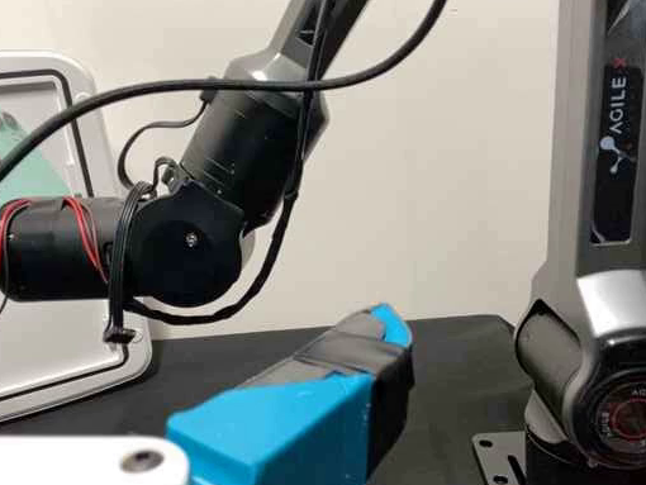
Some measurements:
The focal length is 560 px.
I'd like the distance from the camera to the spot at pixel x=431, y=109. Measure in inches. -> 28.7in
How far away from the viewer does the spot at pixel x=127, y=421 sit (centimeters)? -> 58.0cm
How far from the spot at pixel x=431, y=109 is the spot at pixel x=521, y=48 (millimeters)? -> 126mm
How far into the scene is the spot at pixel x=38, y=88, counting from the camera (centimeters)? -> 57.5cm
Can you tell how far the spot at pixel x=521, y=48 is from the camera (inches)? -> 28.2in
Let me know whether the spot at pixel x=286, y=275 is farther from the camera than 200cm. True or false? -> false
